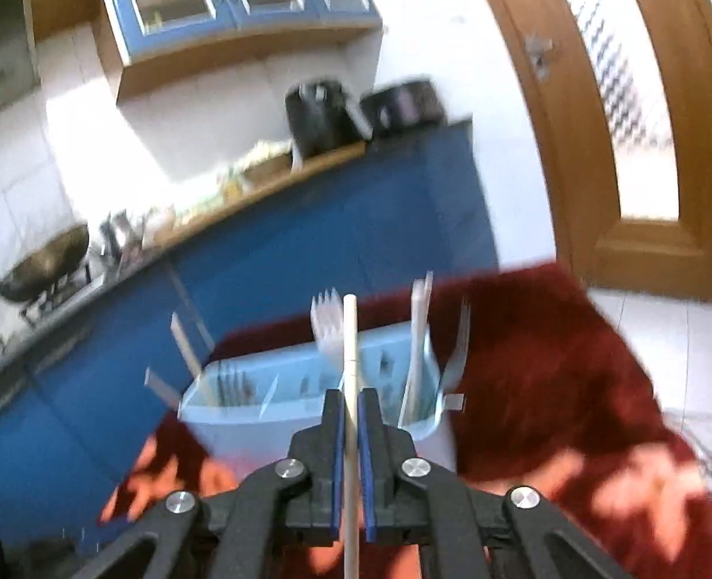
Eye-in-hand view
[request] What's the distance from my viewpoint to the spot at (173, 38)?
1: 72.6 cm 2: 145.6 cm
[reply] 1
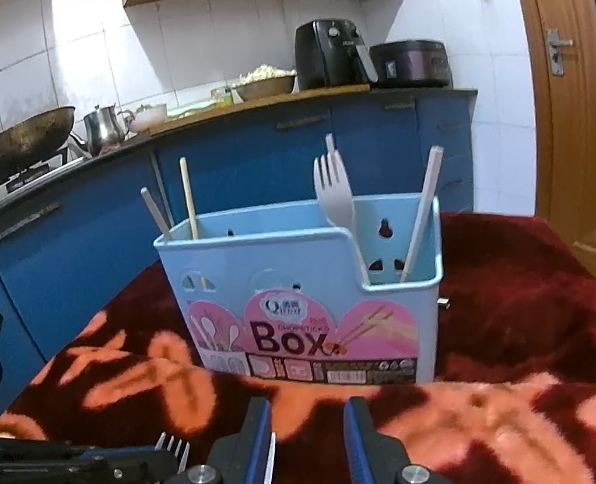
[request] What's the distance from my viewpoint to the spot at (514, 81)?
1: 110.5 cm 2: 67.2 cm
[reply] 1
